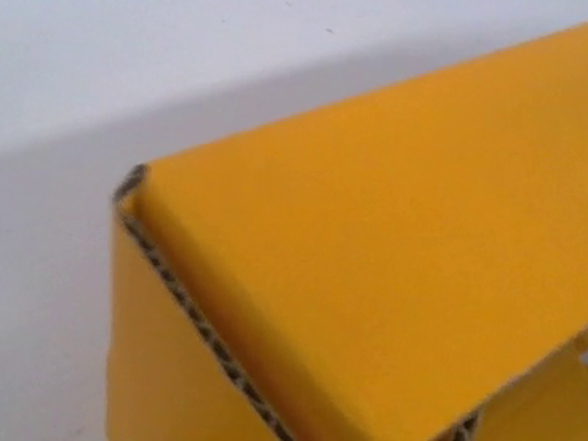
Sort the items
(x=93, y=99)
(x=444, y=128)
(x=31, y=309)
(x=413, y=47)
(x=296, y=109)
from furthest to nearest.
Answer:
(x=413, y=47)
(x=296, y=109)
(x=93, y=99)
(x=31, y=309)
(x=444, y=128)

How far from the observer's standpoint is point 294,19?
0.253 m

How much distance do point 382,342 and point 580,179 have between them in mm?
42

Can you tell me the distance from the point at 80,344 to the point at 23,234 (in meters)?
0.035

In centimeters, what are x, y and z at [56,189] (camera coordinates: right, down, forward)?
(-6.7, -0.9, 17.4)

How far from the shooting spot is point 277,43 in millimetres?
242

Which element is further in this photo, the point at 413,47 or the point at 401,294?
the point at 413,47

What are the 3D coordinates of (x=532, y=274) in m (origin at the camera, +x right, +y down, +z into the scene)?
(0.027, 0.006, 0.072)

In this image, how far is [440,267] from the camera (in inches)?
2.68

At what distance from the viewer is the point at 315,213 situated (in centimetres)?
6.8

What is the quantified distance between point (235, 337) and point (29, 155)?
0.455ft

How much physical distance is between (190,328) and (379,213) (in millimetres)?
24

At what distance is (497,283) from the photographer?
0.069m

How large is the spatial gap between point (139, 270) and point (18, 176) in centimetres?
12.2

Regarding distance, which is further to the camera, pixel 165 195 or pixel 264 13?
pixel 264 13

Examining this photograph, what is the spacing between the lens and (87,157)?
0.601 feet

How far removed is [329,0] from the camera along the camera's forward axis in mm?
268

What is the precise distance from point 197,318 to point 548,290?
39 mm

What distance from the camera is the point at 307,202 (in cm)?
6.8

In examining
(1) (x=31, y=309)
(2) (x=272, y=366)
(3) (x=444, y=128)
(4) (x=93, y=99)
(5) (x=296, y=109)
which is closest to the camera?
(2) (x=272, y=366)

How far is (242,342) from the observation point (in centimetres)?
6.0

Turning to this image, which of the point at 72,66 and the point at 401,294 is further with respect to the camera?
the point at 72,66

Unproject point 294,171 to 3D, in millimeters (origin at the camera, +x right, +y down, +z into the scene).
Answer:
(0, -5, 71)
